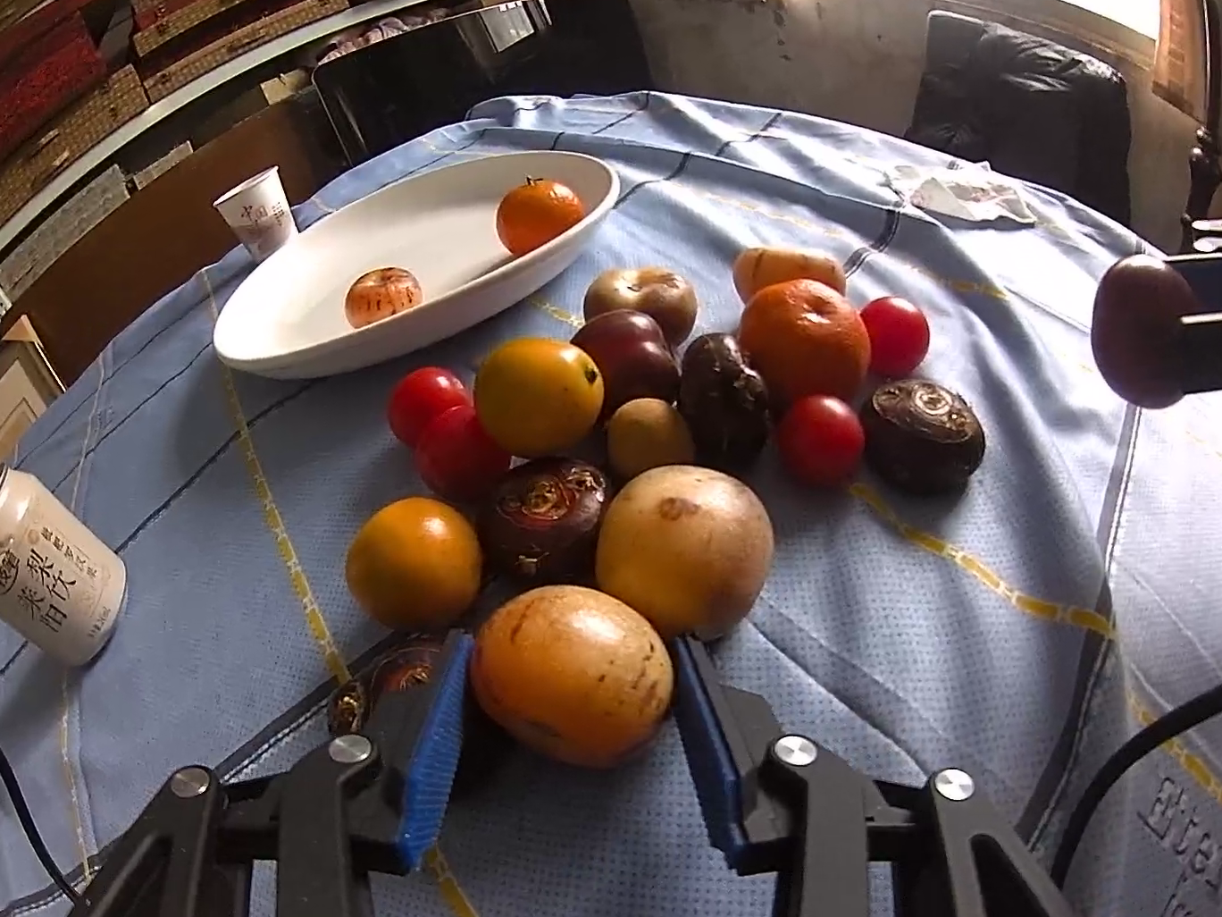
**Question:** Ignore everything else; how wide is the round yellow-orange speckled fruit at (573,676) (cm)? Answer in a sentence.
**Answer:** The true width of the round yellow-orange speckled fruit at (573,676) is 4 cm.

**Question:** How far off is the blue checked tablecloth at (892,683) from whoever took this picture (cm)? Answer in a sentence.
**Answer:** Seen from the camera, the blue checked tablecloth at (892,683) lies at a depth of 11 cm.

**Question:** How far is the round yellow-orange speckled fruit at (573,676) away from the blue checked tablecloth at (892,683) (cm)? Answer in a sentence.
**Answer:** A string stretched from the round yellow-orange speckled fruit at (573,676) to the blue checked tablecloth at (892,683) would measure 8 cm.

